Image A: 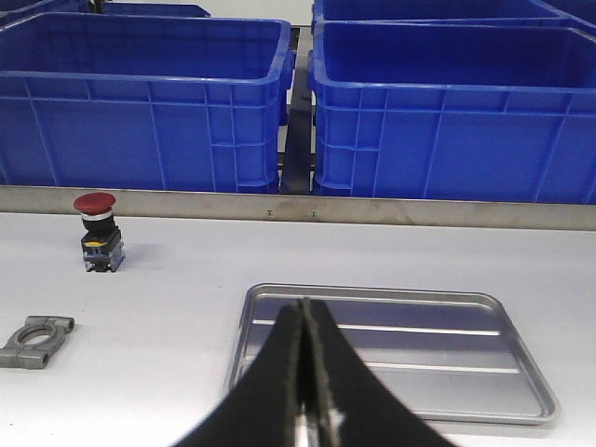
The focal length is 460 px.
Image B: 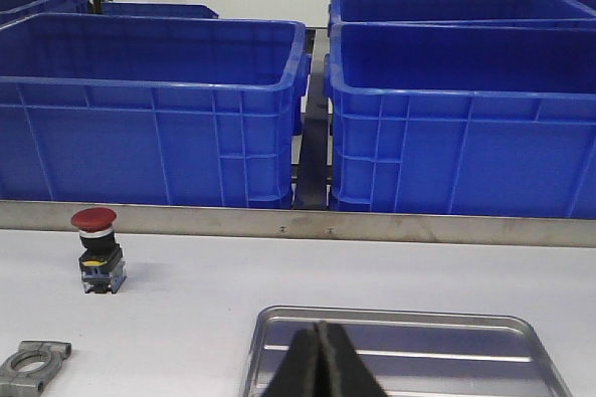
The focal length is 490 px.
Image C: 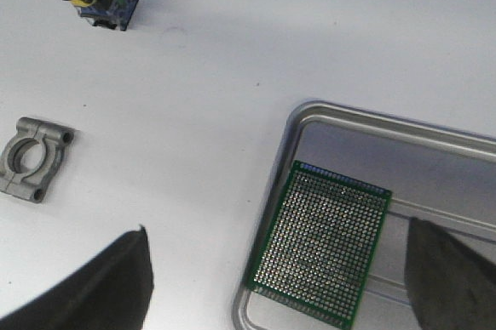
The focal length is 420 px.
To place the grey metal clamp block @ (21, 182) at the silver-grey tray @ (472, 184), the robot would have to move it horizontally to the right in the image.
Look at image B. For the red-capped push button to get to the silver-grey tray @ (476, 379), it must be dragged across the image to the right.
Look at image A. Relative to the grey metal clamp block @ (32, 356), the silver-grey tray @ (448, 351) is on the right in the image.
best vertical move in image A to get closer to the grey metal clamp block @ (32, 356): down
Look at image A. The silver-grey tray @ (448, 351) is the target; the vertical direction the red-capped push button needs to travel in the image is down.
